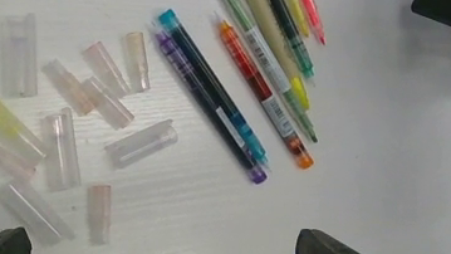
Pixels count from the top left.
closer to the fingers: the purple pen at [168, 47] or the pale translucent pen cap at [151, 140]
the pale translucent pen cap
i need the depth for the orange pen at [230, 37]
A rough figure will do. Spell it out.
three hundred eleven millimetres
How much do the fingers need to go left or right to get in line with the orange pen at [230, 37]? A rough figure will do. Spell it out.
right thirty-seven millimetres
